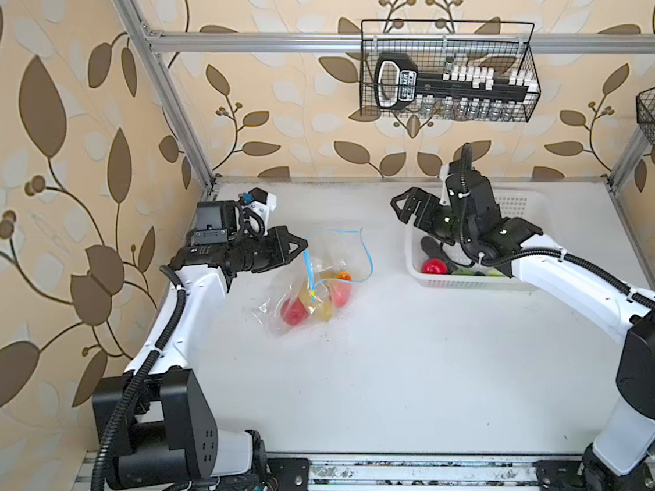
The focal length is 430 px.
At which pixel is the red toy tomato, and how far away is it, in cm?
(434, 266), 96.6 cm
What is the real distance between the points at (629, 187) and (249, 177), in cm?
109.4
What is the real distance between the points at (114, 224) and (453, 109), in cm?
72.9
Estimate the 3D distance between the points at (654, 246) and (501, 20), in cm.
70.5
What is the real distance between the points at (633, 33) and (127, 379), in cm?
109.6
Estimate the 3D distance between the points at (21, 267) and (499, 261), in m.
0.707
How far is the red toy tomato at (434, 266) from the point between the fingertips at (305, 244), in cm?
30.2
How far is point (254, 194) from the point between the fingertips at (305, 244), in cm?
14.0
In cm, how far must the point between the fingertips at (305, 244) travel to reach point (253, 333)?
24.3
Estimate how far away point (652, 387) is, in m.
0.464
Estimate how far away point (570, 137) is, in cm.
113.4
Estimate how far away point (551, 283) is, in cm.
56.6
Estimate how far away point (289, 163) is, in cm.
122.3
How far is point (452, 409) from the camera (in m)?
0.836
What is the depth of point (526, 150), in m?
1.180
